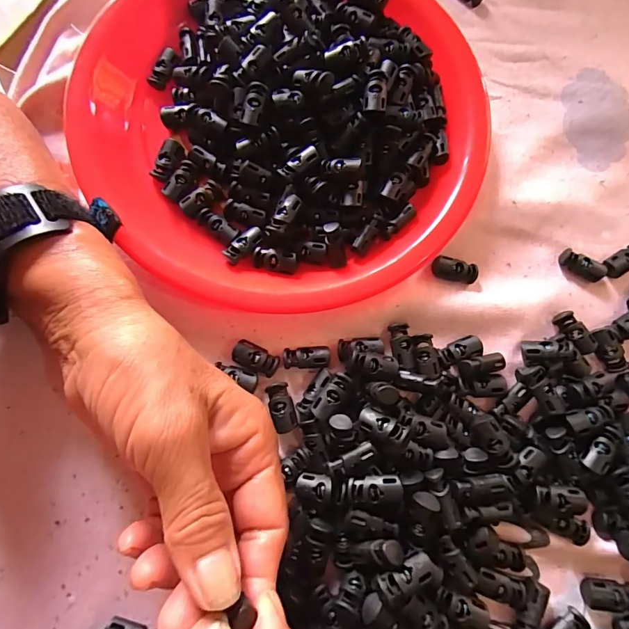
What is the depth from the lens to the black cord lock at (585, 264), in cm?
25.6
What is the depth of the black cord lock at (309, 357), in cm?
23.1
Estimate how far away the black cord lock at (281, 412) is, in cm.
22.3
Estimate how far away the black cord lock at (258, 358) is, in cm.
22.9
